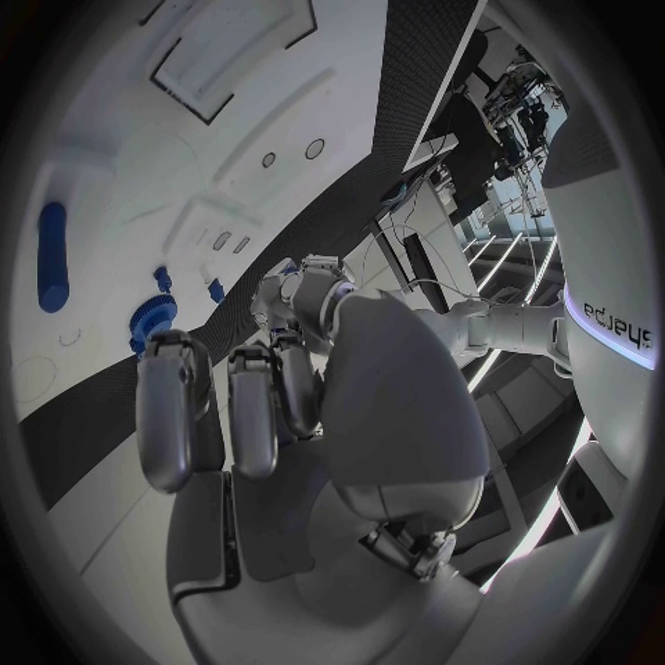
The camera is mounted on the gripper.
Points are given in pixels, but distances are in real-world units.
pixel column 269, row 202 to pixel column 431, row 194 dist	155.3 cm
camera-to-pixel column 366, row 277 distance	154.0 cm
Euclidean distance pixel column 279, row 173 to pixel column 229, row 286	18.7 cm
larger camera distance pixel column 229, row 275 or pixel column 269, row 202	Pixel column 229, row 275
distance between pixel column 229, row 275 and pixel column 202, row 258	8.3 cm
depth at pixel column 431, row 194	120.5 cm
